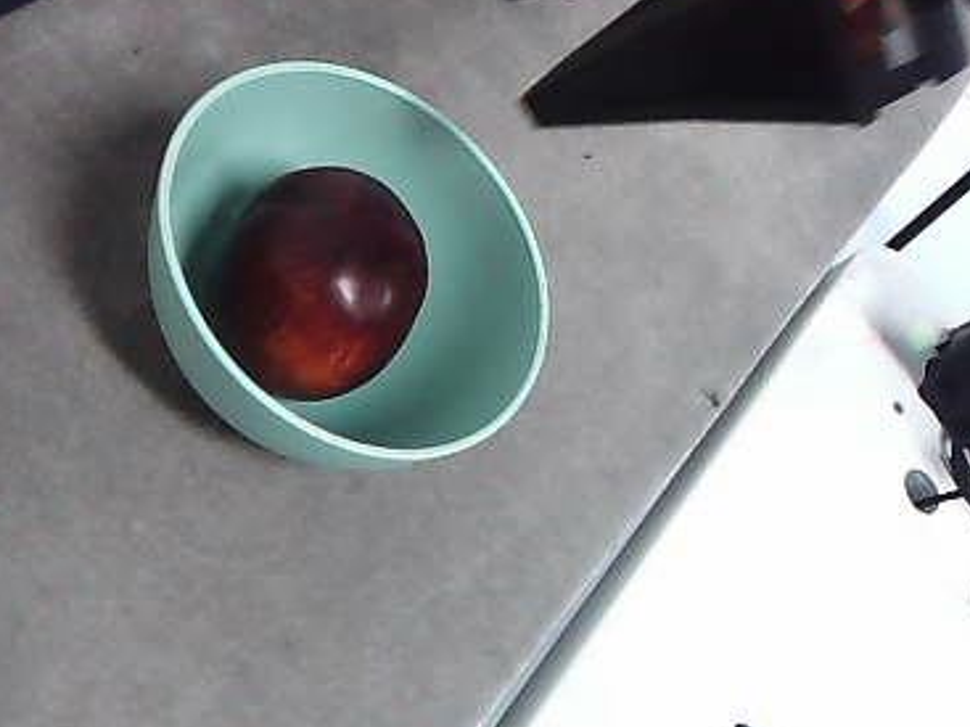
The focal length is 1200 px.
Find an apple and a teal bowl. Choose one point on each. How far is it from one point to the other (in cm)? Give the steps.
Apple: pixel (323, 268), depth ≈ 31.9 cm
Teal bowl: pixel (463, 368), depth ≈ 36.9 cm
Offset across the image ≈ 4.5 cm
Depth offset = 36.9 - 31.9 = 5.0 cm
Straight-line distance = √(offset across the image² + depth offset²) = √(4.5² + 5.0²) = 6.7 cm
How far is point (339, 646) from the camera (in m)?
0.352
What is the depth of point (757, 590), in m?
0.443
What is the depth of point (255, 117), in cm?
34.9
